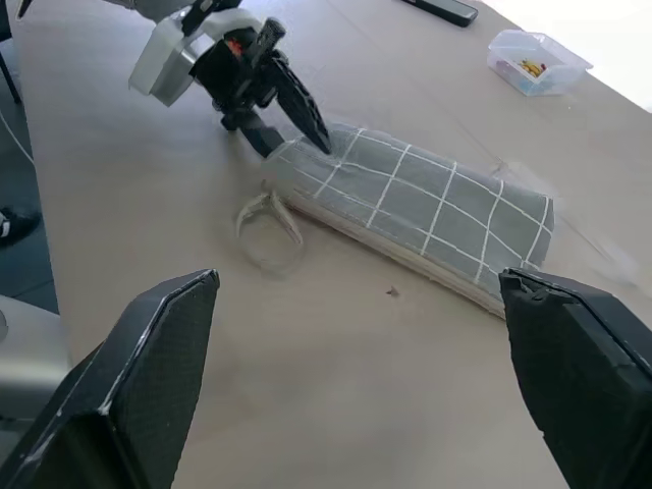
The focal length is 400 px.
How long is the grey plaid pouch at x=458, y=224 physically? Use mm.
Around 210 millimetres

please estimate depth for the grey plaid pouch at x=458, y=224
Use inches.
Around 11.5 inches

